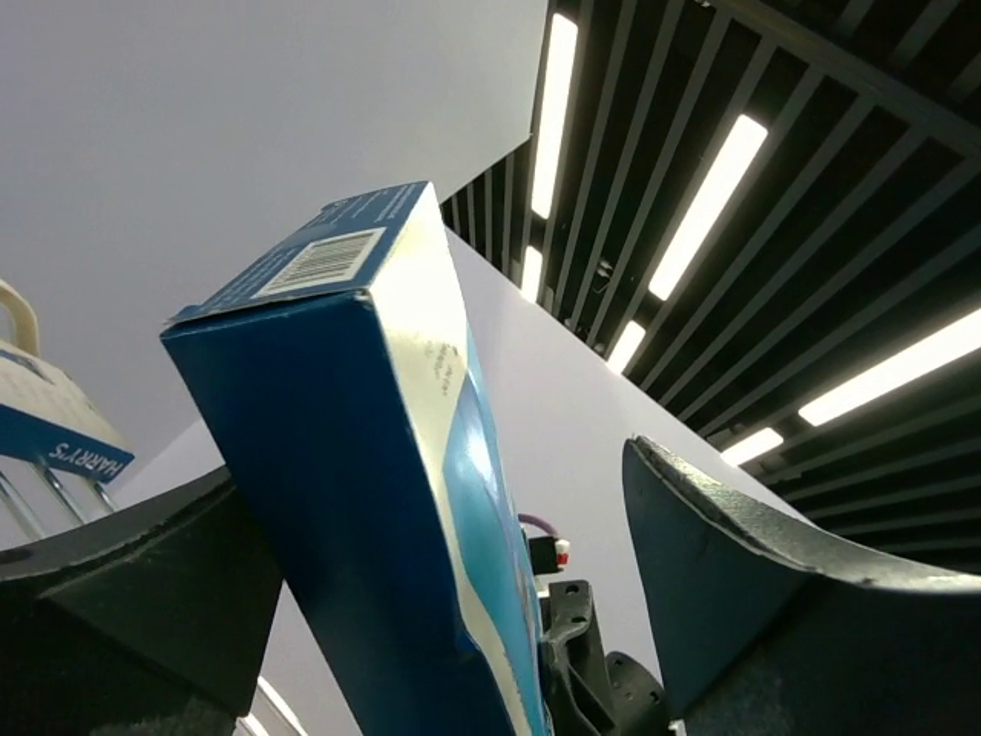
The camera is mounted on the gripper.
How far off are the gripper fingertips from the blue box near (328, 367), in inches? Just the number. 2.7
